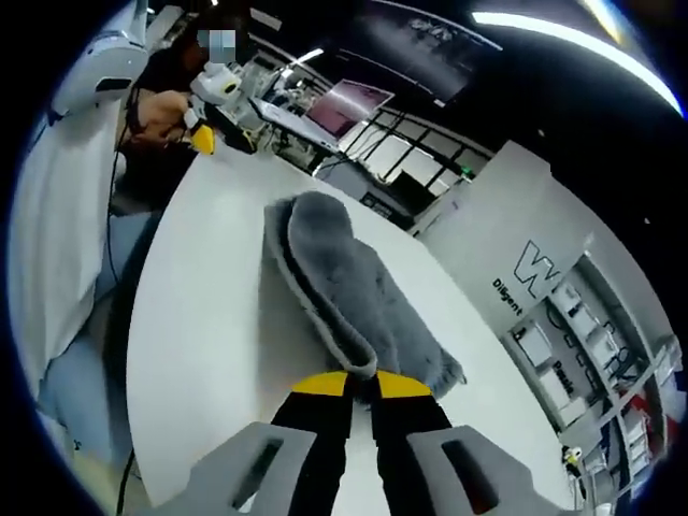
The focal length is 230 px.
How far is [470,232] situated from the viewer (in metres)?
2.628

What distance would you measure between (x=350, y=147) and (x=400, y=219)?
3.936 m

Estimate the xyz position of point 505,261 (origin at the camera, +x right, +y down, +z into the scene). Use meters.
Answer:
(1.803, -0.071, 2.337)

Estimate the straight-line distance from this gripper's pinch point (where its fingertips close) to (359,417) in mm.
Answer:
100

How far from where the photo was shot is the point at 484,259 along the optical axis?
251.3 cm

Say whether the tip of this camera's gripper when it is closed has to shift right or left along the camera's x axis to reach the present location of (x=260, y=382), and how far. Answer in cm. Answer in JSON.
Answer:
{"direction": "left", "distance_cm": 8.6}

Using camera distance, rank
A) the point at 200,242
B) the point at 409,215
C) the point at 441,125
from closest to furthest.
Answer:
the point at 200,242 → the point at 409,215 → the point at 441,125

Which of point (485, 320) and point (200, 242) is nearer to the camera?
point (200, 242)

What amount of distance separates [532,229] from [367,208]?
241.1cm

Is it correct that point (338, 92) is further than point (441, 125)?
No

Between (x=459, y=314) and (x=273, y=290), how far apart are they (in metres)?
0.656

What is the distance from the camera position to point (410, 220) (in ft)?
9.425

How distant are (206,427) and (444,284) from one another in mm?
918

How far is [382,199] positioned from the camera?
8.248 ft

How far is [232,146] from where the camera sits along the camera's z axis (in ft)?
1.514

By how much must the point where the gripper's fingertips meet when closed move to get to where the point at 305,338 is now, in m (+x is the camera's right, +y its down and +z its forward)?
(-0.063, 0.016, 0.090)

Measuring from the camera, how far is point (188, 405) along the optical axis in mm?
96

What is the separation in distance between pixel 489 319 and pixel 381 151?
442.4 centimetres

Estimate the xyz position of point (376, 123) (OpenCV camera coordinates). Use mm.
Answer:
(538, -3890, 5227)

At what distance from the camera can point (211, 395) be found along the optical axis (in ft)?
0.373

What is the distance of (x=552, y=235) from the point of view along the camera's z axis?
6.448ft

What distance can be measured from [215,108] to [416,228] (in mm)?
2720

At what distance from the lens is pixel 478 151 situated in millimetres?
3279

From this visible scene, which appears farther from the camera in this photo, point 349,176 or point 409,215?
point 409,215

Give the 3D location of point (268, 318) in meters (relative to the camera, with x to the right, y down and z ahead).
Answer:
(-0.085, 0.049, 0.204)

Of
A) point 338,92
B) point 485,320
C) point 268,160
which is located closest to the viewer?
point 268,160

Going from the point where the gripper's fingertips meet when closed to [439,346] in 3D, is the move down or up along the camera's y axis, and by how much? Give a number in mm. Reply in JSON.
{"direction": "down", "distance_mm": 80}
